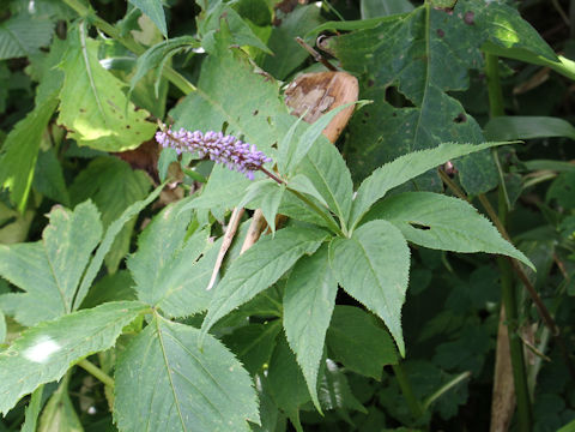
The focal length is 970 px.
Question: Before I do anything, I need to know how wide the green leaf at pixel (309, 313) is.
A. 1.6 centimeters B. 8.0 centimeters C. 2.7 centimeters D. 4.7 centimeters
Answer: C.

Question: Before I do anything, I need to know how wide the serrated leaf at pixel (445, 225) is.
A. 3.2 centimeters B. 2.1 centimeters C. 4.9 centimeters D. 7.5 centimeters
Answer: A.

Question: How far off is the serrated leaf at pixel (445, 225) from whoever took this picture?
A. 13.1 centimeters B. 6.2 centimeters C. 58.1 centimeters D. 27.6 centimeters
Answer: C.

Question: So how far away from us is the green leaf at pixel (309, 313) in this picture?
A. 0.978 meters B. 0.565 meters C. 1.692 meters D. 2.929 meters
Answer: B.

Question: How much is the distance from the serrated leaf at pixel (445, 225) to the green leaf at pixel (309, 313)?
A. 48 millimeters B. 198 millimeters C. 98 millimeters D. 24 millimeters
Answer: C.

